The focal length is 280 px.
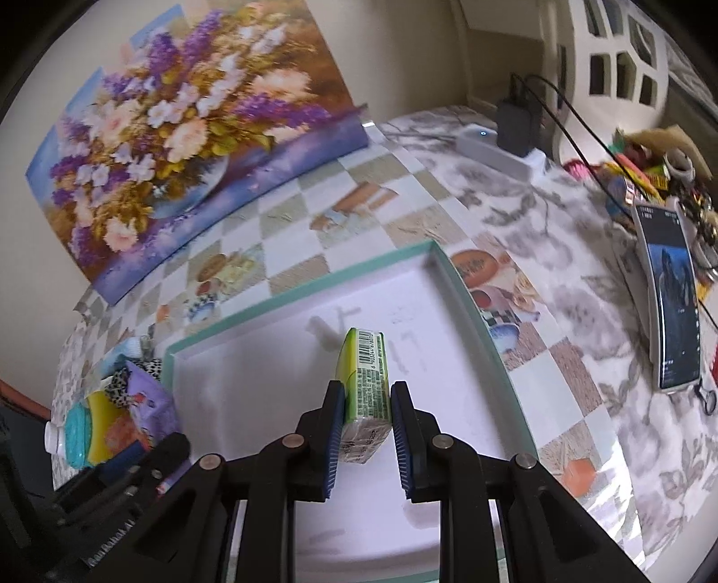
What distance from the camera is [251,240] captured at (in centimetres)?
32.0

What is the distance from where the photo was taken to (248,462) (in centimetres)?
7.2

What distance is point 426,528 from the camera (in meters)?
0.140

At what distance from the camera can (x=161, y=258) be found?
14.85 inches

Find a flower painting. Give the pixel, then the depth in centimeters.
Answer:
(179, 134), 26.6 centimeters

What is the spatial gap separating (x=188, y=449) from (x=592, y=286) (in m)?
0.333

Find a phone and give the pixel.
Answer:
[675,305]

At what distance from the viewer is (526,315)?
19.0cm

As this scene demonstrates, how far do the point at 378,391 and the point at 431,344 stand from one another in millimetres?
94

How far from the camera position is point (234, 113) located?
27.6 centimetres

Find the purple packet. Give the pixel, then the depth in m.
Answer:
(146,403), 0.118 m

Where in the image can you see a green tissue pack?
[364, 376]

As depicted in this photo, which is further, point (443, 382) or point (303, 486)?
point (443, 382)

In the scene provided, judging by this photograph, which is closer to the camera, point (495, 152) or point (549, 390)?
point (549, 390)

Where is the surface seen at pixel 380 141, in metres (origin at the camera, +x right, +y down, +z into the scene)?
(0.025, -0.265, 0.357)

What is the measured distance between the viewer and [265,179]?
1.162 ft

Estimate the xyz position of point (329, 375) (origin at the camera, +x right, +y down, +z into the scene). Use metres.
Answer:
(-0.027, 0.046, 0.210)

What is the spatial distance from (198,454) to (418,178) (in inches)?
14.89

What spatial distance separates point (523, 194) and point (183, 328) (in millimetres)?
426

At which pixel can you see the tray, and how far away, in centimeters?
(466, 296), 18.3 centimeters

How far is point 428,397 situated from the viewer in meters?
0.183
